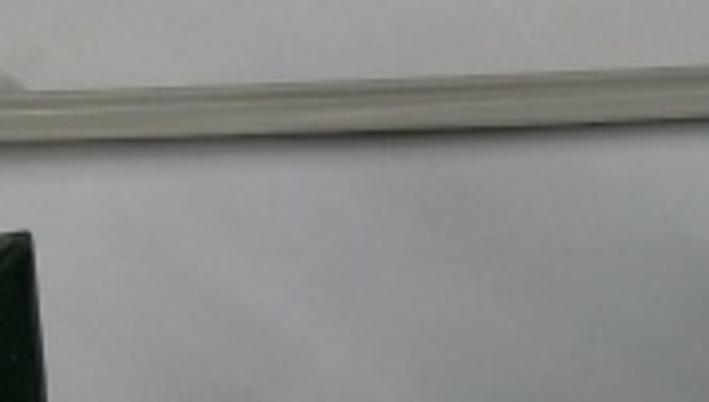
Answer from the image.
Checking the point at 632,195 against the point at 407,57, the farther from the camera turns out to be the point at 407,57.
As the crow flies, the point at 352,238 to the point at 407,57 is 4.6 cm.
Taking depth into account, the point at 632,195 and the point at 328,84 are 6.3 cm apart.
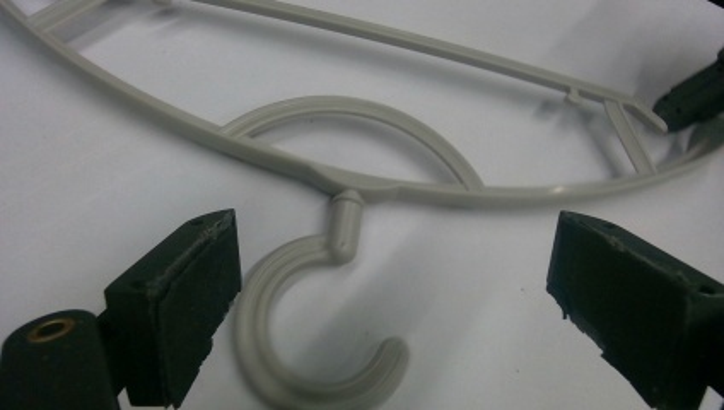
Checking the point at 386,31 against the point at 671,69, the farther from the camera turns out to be the point at 671,69.
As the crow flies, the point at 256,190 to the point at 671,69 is 31.8 cm.
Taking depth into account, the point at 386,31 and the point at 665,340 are 21.7 cm apart.
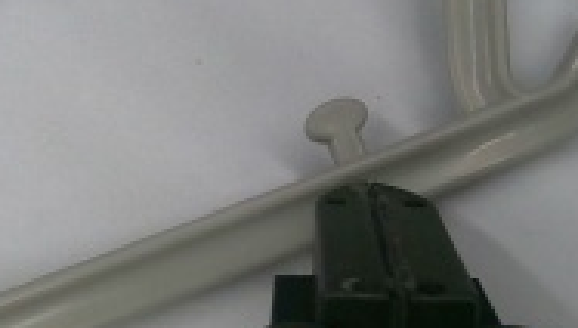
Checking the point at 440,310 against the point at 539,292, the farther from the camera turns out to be the point at 539,292.
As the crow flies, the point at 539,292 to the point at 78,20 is 14.1 cm.
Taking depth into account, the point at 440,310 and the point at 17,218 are 12.4 cm apart.
